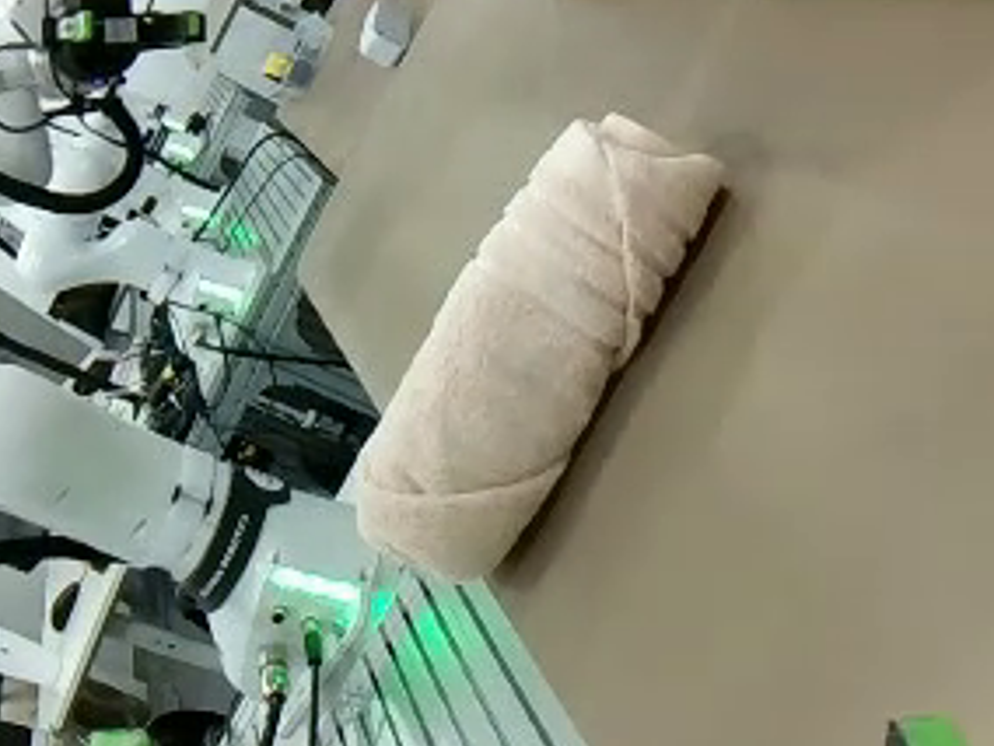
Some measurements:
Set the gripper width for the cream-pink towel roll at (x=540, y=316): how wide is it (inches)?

About 3.1 inches.

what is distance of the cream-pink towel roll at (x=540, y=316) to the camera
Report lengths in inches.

About 21.0 inches.

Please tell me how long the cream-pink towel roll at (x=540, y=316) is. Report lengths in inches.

About 8.4 inches.

